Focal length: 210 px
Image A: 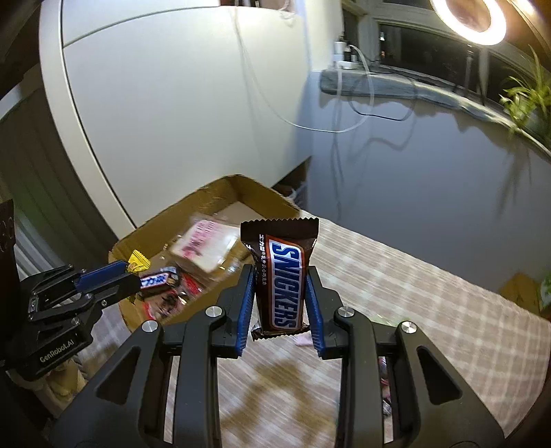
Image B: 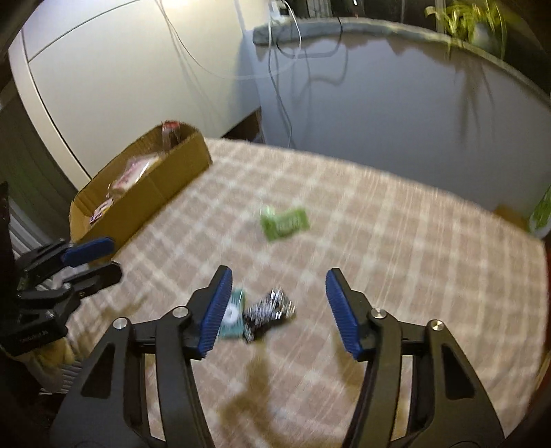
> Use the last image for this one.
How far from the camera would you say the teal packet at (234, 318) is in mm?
173 millimetres
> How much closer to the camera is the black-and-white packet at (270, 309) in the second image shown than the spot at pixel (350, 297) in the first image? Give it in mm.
72 millimetres
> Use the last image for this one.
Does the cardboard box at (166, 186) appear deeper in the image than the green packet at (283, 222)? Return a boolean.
true
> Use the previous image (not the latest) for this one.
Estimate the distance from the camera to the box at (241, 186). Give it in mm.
370 millimetres
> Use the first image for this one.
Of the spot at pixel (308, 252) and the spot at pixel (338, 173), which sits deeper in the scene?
the spot at pixel (338, 173)
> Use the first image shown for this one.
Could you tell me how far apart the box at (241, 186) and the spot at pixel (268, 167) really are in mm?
258 millimetres
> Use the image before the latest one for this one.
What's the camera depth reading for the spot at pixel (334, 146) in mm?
692 millimetres
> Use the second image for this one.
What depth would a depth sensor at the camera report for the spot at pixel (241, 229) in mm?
240 millimetres
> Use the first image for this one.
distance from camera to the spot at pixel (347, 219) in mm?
857 millimetres
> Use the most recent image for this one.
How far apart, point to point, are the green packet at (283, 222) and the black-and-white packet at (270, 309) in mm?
92 millimetres
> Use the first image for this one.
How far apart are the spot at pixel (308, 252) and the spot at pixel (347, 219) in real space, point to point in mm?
795 millimetres
